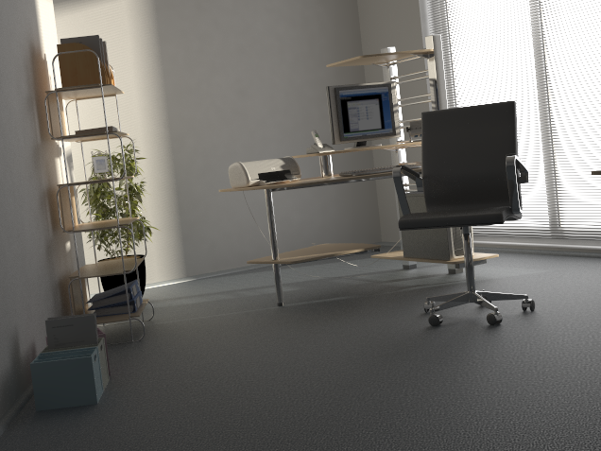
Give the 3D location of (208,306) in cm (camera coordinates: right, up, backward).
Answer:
(-59, -52, -531)

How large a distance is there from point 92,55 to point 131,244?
217 cm

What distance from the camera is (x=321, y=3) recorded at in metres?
7.26

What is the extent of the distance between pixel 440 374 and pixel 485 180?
140 cm

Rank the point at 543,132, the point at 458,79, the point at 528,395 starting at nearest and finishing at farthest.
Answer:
the point at 528,395, the point at 543,132, the point at 458,79

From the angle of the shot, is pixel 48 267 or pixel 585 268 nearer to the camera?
pixel 48 267

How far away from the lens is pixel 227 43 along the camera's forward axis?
6.77 m

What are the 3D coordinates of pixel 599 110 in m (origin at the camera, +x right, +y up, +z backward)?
(1.94, 0.75, -5.60)

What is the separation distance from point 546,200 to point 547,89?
0.80 meters

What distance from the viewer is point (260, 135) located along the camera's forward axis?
6952mm

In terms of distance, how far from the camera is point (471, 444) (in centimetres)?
250

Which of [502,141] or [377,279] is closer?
[502,141]

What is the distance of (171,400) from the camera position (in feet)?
10.7

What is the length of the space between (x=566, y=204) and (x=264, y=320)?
2477mm

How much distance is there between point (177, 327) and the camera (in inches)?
186

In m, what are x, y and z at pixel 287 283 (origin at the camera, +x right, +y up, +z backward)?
(-0.09, -0.41, -5.95)

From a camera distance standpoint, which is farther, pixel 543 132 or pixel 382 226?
pixel 382 226

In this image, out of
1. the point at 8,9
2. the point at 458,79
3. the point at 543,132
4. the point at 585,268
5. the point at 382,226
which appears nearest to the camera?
the point at 8,9

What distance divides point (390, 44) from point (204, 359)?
4103 millimetres

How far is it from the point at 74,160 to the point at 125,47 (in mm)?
959

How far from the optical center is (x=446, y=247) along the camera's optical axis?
529cm

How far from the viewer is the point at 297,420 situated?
2.87m

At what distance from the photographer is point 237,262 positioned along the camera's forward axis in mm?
6857
